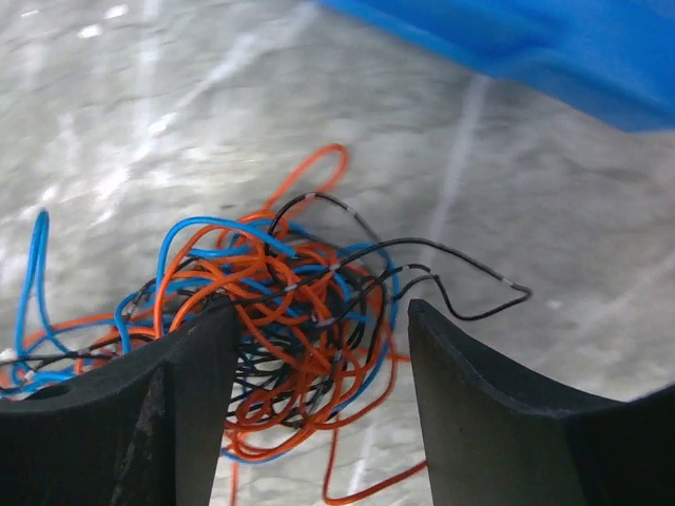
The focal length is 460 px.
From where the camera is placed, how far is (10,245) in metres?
0.16

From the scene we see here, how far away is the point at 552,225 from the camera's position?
0.15m

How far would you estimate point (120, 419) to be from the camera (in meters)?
0.07

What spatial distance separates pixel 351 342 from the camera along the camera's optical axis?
161 mm

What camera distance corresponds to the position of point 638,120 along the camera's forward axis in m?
0.11

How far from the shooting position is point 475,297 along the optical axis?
16.0 cm

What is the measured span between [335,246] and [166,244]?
0.192ft

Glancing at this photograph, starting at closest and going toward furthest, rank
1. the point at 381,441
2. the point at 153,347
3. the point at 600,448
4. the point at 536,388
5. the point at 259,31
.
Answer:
1. the point at 600,448
2. the point at 536,388
3. the point at 153,347
4. the point at 259,31
5. the point at 381,441

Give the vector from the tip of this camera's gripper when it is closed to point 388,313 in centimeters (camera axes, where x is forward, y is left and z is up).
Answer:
(1.2, -2.3, -0.3)

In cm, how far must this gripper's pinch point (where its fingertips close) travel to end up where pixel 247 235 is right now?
3.4

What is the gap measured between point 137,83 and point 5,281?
8.7 centimetres

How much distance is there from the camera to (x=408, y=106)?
0.15 metres

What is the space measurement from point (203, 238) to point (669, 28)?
137 millimetres

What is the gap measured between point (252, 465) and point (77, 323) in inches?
3.34

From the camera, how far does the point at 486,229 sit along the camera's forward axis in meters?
0.15

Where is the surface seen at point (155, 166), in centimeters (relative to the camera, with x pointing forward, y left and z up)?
(15.4, 6.1, 2.9)

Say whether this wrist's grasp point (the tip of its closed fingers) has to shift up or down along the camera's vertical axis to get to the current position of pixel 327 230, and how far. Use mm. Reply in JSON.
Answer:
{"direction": "up", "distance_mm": 26}

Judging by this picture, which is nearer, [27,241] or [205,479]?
[205,479]

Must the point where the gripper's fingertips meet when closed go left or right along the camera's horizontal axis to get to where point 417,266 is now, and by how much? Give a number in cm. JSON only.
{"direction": "right", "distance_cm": 3.2}

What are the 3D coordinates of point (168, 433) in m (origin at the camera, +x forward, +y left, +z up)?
(0.085, 0.031, -0.034)

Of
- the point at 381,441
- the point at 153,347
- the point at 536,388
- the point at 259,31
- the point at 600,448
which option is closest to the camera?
the point at 600,448

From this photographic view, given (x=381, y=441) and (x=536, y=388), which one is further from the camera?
(x=381, y=441)

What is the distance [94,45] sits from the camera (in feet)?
0.48

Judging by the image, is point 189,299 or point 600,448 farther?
point 189,299

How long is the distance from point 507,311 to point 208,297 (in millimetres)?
104

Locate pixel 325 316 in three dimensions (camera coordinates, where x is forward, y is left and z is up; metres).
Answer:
(0.151, 0.004, -0.021)

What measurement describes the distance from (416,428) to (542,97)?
124 millimetres
